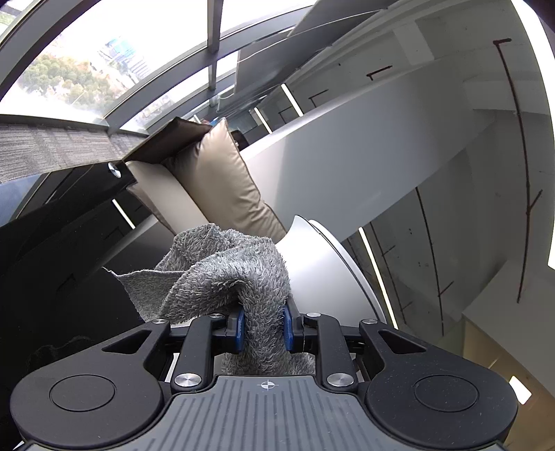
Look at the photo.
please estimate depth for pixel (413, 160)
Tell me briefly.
Estimated at 1.88m.

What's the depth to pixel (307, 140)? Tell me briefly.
1.69m from the camera.

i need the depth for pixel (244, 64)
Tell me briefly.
Somewhere near 2.15m.

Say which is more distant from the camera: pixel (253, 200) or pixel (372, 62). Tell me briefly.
Pixel (372, 62), I'd say.

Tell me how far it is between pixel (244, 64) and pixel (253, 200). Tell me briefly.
Looks like 1.72m.

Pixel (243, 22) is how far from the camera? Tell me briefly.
Estimated at 1.57m.

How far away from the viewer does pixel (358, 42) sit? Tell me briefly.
2.66m from the camera.

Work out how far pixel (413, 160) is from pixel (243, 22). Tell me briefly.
That's roughly 1.88m.

